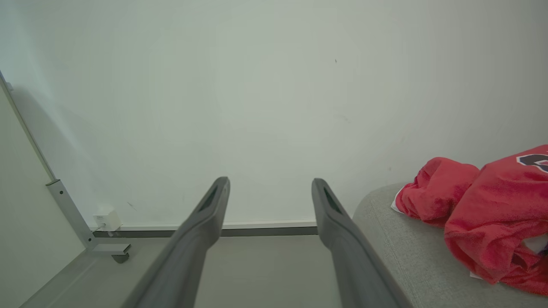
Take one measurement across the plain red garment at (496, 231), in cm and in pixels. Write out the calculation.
Real size ≈ 12.3 cm
Endpoints: (496, 161), (496, 282)
Apparent size = 282 − 161 = 121 px
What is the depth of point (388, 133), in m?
0.609
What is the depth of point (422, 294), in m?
0.234
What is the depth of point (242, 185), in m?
0.764
